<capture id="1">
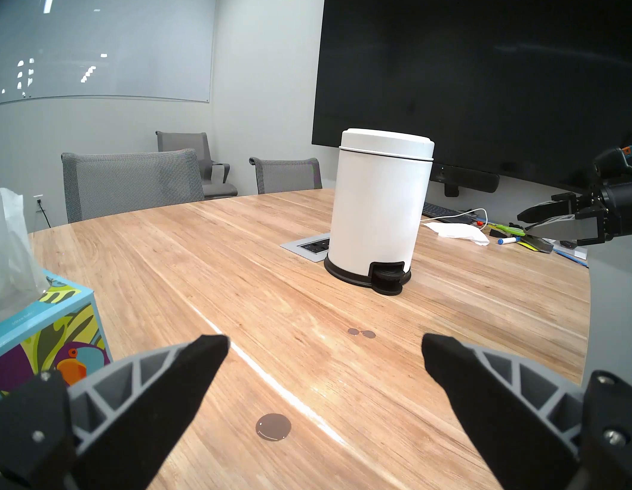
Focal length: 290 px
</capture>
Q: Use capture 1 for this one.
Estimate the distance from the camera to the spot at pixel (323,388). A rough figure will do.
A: 30 centimetres
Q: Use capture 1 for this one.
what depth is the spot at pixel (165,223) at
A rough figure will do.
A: 76 centimetres
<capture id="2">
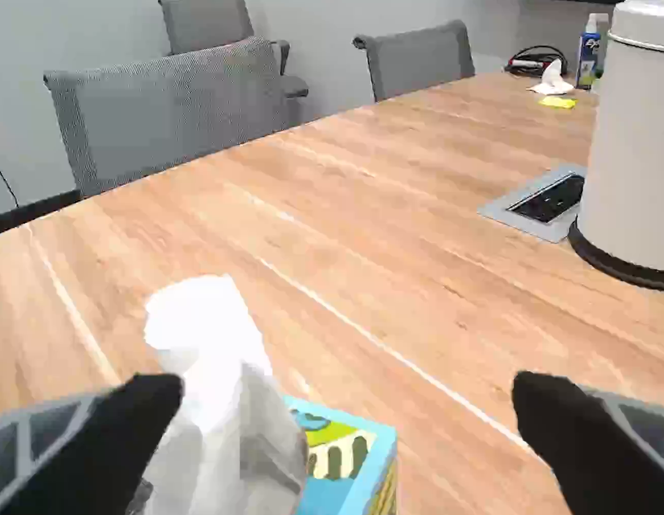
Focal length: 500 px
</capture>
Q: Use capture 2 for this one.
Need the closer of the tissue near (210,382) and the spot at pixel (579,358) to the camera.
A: the tissue near (210,382)
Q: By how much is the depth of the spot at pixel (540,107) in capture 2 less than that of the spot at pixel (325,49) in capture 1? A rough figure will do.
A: 43 centimetres
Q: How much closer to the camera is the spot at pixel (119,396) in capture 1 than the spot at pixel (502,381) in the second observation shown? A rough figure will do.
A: 33 centimetres
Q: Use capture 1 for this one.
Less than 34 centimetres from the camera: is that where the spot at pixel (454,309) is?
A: no
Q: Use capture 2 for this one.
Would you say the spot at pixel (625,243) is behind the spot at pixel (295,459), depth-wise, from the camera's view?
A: yes
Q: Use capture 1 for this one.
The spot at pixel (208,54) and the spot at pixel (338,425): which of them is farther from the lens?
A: the spot at pixel (208,54)
